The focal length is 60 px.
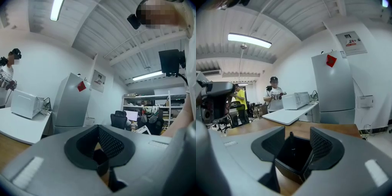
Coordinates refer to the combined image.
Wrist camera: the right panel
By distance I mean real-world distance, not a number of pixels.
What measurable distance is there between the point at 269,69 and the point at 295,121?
3.11 m

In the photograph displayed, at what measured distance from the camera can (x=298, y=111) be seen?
0.74 m

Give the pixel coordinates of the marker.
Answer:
(291, 138)

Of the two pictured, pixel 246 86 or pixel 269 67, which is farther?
pixel 246 86

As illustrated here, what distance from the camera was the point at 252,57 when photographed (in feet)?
5.92

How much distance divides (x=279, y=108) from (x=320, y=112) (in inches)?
36.35

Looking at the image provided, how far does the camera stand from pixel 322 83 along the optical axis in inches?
28.47

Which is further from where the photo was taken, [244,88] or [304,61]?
[244,88]

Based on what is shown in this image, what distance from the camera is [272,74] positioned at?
2623 mm

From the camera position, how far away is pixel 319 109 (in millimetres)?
785

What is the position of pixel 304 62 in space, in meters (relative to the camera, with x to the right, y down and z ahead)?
(0.307, -1.017, 1.508)

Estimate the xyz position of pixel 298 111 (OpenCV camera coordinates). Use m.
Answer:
(0.053, 0.177, 0.762)

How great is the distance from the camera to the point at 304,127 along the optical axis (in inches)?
15.53

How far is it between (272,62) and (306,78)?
2030 mm

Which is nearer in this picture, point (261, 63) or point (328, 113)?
point (328, 113)

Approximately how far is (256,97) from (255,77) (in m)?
1.81

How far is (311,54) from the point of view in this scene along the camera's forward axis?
1337mm

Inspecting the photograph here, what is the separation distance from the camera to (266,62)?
224.9 cm
